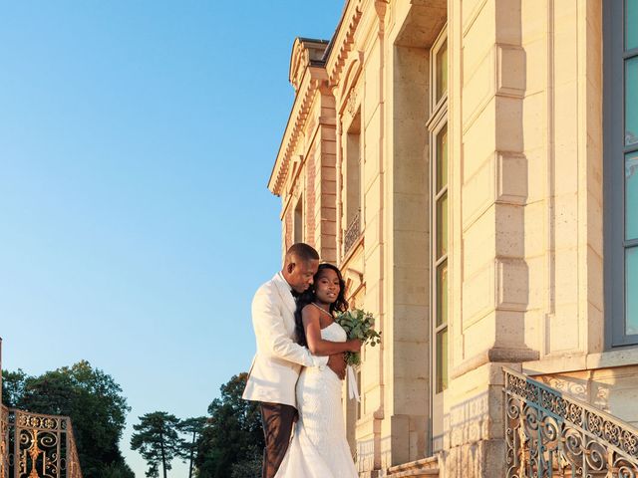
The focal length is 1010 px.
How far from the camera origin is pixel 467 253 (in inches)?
356

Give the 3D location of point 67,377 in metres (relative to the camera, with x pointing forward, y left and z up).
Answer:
(79.69, 19.83, -10.96)

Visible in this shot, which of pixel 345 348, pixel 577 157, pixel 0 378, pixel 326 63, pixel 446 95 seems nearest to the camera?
pixel 345 348

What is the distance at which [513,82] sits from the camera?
335 inches

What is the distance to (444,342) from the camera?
12.0 metres

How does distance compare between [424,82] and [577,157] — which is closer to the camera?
[577,157]

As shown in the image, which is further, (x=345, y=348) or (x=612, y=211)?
(x=612, y=211)

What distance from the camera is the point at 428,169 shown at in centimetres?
1305

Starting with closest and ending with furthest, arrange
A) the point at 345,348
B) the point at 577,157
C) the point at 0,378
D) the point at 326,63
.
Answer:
the point at 345,348
the point at 577,157
the point at 0,378
the point at 326,63

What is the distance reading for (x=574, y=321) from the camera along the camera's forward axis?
25.1 ft

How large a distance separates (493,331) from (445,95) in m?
4.76

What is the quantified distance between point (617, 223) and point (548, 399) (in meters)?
1.69

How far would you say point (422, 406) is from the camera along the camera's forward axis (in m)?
12.4

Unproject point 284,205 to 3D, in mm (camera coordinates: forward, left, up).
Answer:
(27438, 933, 906)

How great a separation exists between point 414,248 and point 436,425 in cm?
227

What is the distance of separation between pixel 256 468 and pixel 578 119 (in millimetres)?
54431

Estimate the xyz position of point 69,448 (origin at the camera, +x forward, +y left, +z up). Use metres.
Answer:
(12.06, 2.98, -2.50)

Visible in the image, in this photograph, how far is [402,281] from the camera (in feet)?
41.8

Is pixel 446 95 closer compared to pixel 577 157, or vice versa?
pixel 577 157

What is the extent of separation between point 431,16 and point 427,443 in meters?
5.18

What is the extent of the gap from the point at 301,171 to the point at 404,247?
11214 mm

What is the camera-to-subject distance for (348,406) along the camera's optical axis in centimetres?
1741

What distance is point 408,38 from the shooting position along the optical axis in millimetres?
12961
